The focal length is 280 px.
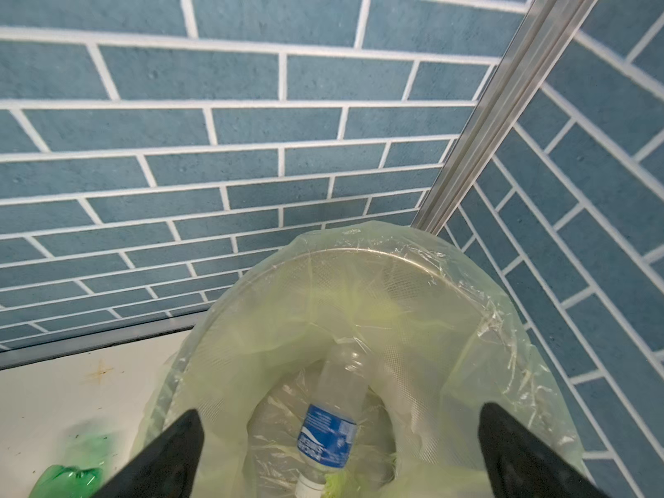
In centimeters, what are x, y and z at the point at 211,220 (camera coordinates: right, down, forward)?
(-14.6, -3.1, 34.3)

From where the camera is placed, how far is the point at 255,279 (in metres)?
0.220

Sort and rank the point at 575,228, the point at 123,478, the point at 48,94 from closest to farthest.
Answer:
the point at 123,478 → the point at 48,94 → the point at 575,228

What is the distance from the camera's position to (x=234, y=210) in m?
0.342

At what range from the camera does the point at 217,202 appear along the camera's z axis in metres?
0.326

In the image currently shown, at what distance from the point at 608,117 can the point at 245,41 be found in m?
0.300

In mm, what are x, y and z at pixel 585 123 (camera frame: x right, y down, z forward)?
(228, -106, 252)

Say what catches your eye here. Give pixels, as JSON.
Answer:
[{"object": "blue label", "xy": [330, 430]}]

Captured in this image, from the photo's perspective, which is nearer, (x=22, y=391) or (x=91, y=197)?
(x=91, y=197)

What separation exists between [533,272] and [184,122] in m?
0.383

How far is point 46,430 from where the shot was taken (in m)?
0.366

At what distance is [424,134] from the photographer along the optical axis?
340mm

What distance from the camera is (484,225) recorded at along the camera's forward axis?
0.373 meters

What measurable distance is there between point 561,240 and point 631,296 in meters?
0.071

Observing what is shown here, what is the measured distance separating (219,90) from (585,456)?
482mm

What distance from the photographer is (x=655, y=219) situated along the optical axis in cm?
21.1

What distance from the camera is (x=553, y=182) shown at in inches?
11.10

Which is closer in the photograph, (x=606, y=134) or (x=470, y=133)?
(x=606, y=134)
